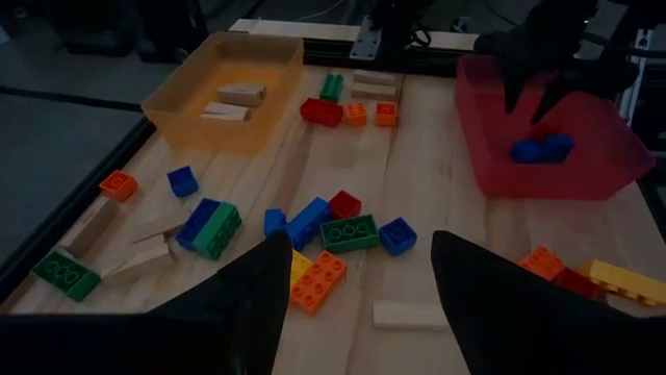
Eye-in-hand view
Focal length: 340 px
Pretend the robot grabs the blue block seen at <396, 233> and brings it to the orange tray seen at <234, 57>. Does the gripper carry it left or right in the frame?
Left.
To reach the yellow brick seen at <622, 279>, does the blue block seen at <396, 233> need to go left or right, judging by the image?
Right.
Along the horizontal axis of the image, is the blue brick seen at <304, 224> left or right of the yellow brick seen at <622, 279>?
Left.
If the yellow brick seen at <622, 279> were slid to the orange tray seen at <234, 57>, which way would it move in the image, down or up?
Up.
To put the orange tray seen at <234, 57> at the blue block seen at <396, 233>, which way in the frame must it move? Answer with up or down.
Down.
